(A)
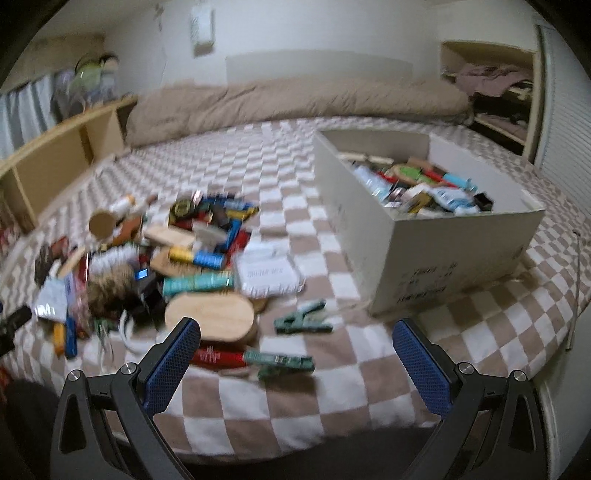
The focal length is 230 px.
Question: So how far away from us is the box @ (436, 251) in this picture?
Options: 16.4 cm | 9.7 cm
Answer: 16.4 cm

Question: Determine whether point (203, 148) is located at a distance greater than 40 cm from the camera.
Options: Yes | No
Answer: Yes

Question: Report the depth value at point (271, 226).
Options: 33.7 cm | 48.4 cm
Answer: 33.7 cm

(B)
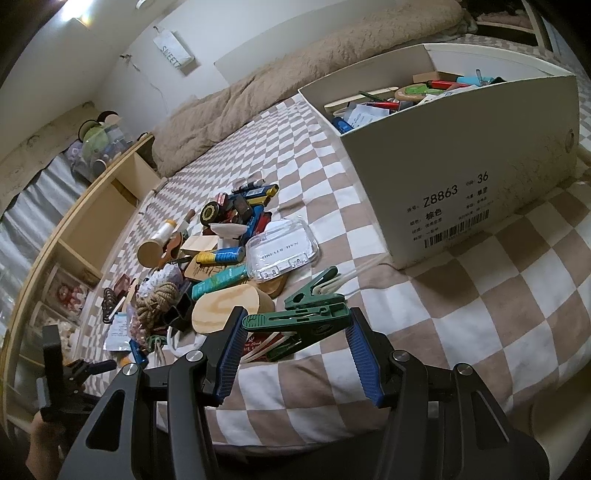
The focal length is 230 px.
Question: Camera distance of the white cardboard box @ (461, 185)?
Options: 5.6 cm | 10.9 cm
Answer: 10.9 cm

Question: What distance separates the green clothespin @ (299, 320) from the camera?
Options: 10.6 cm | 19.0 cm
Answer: 10.6 cm

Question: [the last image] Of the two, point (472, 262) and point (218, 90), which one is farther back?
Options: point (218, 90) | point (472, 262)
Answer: point (218, 90)

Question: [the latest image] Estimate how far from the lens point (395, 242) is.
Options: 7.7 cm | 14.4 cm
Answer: 14.4 cm

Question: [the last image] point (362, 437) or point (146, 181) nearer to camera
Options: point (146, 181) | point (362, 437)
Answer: point (362, 437)

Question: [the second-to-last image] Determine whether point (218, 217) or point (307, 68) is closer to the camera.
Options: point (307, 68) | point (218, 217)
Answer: point (218, 217)

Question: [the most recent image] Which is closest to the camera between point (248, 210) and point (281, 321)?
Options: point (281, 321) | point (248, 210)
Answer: point (281, 321)

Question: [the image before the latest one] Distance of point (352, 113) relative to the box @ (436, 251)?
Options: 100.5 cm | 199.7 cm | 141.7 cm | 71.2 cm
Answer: 100.5 cm

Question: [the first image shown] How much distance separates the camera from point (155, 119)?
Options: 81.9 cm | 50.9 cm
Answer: 81.9 cm

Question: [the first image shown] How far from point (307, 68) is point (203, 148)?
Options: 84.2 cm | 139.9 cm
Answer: 84.2 cm

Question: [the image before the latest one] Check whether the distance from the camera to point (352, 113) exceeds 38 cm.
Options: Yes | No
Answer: Yes

